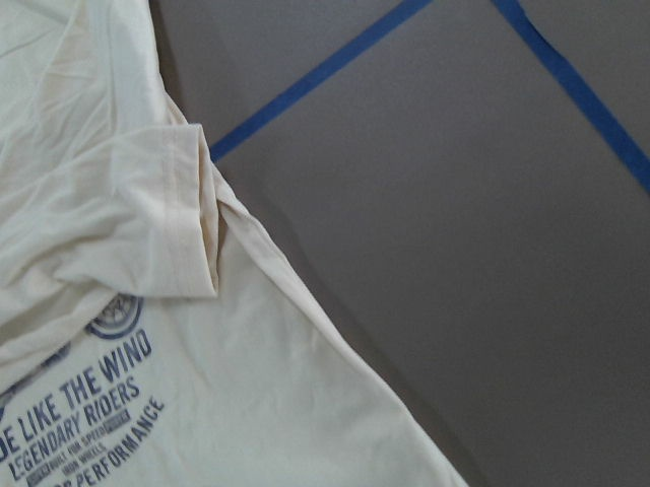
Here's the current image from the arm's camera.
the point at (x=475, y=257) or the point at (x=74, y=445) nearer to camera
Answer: Closer: the point at (x=475, y=257)
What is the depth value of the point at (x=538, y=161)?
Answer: Close to 23.1 cm.
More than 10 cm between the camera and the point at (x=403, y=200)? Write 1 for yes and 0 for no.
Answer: 1
